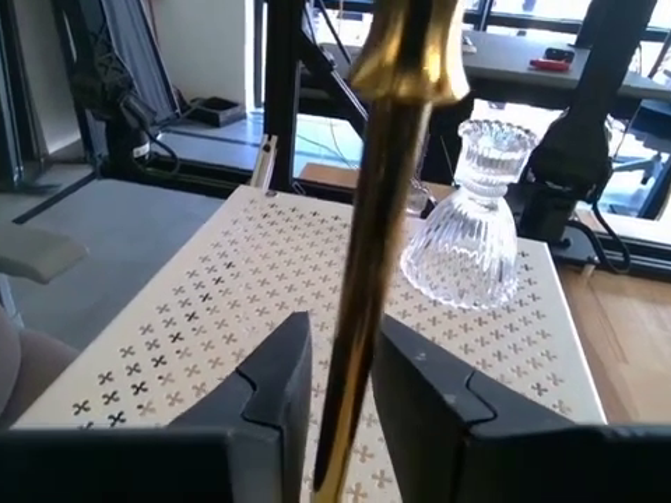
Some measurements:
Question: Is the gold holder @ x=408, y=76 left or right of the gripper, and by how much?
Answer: Right by 0.3 centimetres.

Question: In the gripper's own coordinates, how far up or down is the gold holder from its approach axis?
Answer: Up by 5.7 centimetres.

